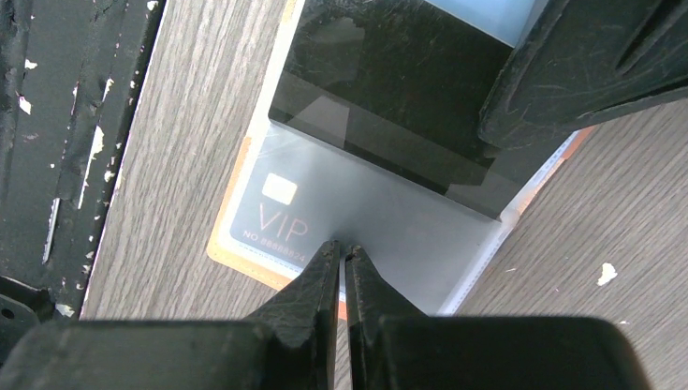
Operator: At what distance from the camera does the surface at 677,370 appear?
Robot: approx. 17.5 centimeters
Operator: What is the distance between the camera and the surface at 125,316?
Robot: approx. 19.6 centimeters
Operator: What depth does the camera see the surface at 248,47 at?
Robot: approx. 13.8 centimeters
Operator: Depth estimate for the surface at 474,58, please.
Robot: approx. 12.3 centimeters
